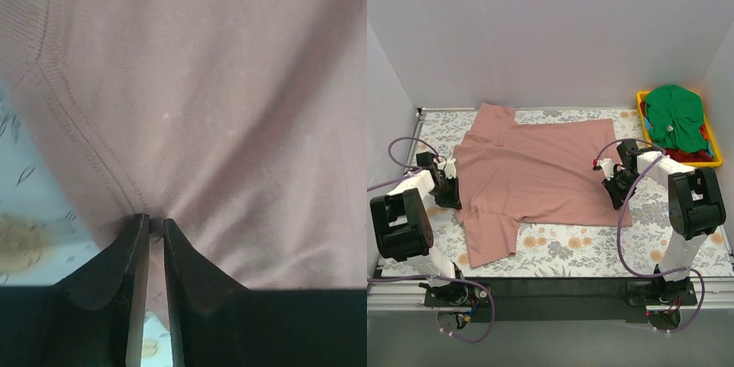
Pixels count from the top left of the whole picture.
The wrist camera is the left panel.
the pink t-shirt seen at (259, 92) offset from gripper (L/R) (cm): right by 3.9
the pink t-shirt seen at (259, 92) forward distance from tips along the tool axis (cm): 3.2
